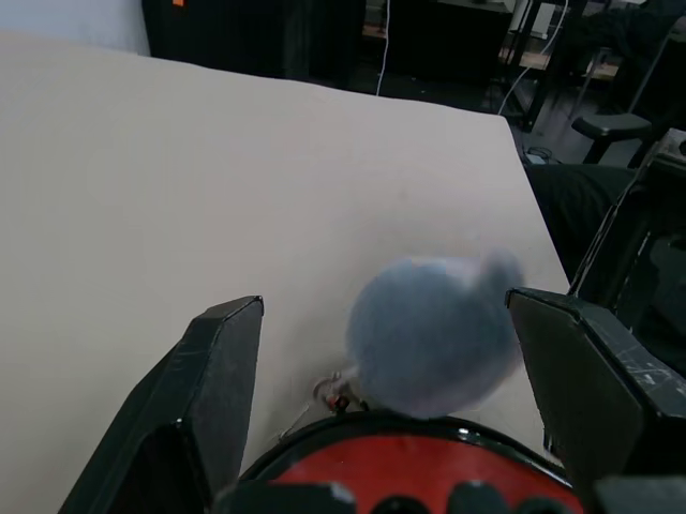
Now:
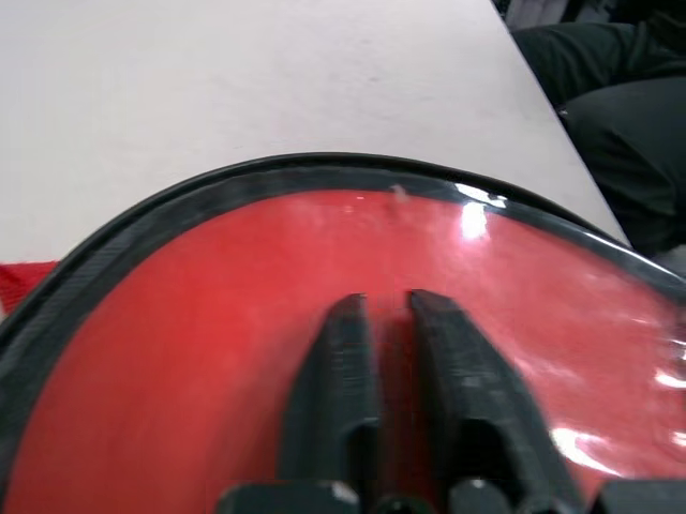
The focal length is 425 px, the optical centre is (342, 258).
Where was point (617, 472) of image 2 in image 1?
out of view
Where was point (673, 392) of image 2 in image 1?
out of view
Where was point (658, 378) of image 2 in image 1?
out of view
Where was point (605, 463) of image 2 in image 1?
out of view
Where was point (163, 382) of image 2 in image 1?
out of view
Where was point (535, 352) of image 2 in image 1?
out of view
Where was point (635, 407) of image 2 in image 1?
out of view
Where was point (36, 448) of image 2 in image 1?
out of view
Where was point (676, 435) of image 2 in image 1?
out of view
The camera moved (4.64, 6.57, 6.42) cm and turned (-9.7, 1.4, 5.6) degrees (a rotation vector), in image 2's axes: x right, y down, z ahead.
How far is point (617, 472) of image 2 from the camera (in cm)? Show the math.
Same point in image 1: out of view, so can't triangulate
Depth ≈ 9.7 cm
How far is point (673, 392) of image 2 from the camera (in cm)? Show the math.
Same point in image 1: out of view, so can't triangulate
Depth ≈ 11.1 cm
